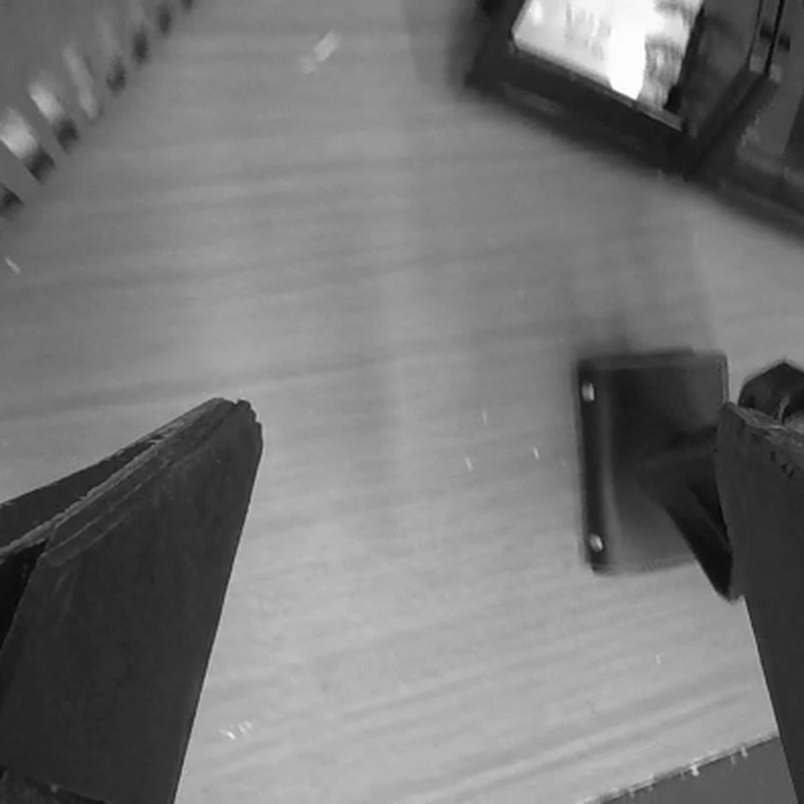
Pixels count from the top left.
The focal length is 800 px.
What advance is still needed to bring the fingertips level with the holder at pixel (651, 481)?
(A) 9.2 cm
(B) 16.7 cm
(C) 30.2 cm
A
